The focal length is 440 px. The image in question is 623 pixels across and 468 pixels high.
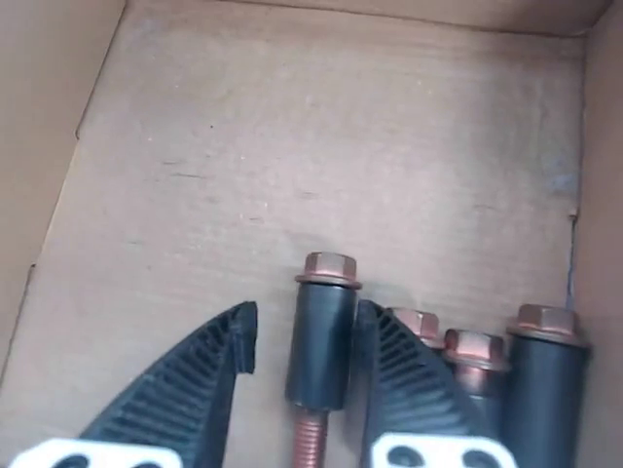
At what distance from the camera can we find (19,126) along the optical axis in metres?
0.16

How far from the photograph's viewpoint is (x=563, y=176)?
0.16 meters

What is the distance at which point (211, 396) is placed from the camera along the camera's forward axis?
91mm

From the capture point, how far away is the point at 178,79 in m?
0.18

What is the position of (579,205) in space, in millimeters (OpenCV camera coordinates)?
(91, -10, 154)

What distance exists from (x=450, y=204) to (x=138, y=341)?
0.407 ft

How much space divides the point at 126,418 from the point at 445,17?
0.17 meters

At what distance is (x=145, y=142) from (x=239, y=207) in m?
0.05

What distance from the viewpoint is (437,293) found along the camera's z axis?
0.15 metres

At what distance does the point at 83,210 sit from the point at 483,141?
0.517 ft

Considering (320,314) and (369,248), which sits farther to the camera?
(369,248)

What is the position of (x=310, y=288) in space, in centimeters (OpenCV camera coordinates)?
(-0.3, 1.7, 13.5)

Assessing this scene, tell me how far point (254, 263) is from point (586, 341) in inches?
4.37

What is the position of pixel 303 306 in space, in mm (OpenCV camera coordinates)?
(-5, 23, 137)

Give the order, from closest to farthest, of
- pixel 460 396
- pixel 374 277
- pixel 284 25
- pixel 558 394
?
pixel 460 396
pixel 558 394
pixel 374 277
pixel 284 25

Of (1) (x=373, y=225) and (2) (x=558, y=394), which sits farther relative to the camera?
(1) (x=373, y=225)

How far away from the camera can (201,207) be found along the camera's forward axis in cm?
17.1

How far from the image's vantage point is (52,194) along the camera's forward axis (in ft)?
0.58

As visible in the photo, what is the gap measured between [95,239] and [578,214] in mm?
179

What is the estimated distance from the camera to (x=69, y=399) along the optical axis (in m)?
0.16

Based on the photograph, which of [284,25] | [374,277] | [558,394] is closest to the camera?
[558,394]

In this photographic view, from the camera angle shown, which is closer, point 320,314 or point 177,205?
point 320,314

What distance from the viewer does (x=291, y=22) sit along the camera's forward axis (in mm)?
184
